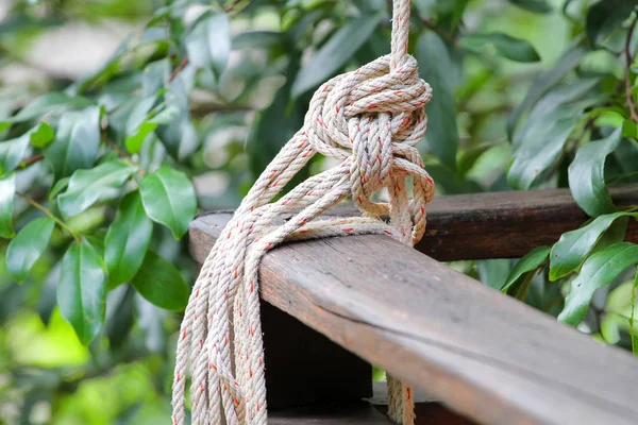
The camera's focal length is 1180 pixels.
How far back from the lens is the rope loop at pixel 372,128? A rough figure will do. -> 0.96 meters.
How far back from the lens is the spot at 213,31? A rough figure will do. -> 1.37 meters.
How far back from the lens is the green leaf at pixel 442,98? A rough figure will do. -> 1.46 meters.
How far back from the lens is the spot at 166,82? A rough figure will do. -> 1.44 meters.
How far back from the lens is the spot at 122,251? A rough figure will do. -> 1.22 meters.
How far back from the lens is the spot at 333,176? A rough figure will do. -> 0.96 meters.
